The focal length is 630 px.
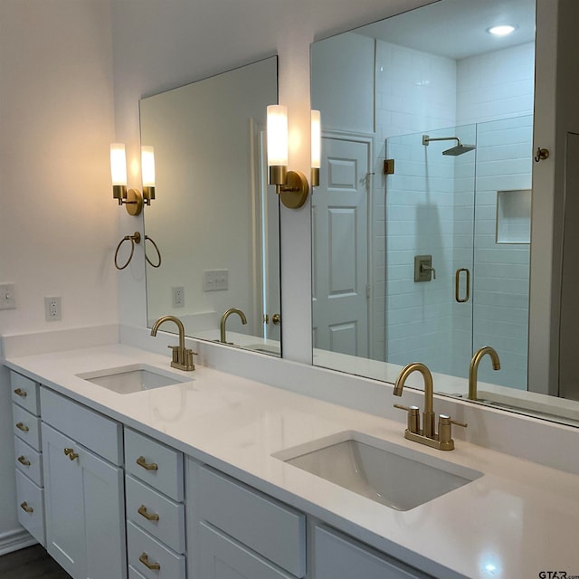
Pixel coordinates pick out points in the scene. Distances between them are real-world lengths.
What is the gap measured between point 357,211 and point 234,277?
2.23 feet

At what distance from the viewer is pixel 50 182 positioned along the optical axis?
2.91 m

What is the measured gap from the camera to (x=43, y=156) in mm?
2883

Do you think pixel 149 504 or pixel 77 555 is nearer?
pixel 149 504

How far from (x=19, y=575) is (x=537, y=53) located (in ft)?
8.98

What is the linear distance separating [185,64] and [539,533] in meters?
2.22

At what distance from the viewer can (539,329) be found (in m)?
1.55

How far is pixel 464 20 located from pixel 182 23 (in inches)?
54.0

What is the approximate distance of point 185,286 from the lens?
2.79 metres

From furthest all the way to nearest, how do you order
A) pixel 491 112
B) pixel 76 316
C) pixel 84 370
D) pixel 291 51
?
pixel 76 316, pixel 84 370, pixel 291 51, pixel 491 112

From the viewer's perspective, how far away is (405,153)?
74.1 inches

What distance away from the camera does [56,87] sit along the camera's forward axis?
291 cm

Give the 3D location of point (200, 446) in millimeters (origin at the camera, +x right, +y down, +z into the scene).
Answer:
(-233, 411, 1663)

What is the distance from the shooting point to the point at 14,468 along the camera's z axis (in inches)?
113

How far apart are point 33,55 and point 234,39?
103 cm

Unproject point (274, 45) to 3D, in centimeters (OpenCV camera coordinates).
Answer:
(-5, -86, 223)

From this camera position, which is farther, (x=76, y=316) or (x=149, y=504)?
(x=76, y=316)

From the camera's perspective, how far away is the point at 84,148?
3006mm

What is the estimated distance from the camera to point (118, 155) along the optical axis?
290 centimetres

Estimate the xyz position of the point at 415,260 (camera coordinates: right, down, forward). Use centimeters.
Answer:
(38, -9, 189)

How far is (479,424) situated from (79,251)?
211cm

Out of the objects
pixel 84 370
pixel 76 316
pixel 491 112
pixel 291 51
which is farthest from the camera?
pixel 76 316

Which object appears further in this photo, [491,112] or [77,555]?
[77,555]
